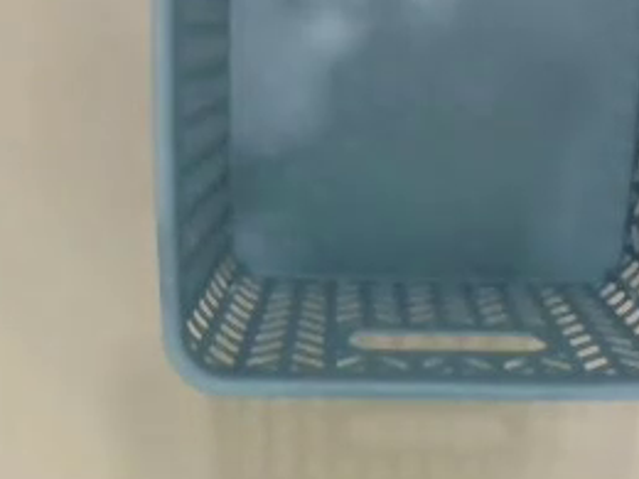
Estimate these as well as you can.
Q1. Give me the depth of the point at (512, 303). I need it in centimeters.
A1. Roughly 42.1 centimeters from the viewpoint.

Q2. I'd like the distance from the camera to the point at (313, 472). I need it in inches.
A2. The camera is 18.4 inches from the point at (313, 472).

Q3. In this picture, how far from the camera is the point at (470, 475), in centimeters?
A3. The camera is 46.4 centimeters from the point at (470, 475).

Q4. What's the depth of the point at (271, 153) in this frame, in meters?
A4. Around 0.440 meters.

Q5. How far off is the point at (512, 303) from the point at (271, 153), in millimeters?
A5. That's roughly 138 millimeters.

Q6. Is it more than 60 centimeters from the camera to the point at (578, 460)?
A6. No.

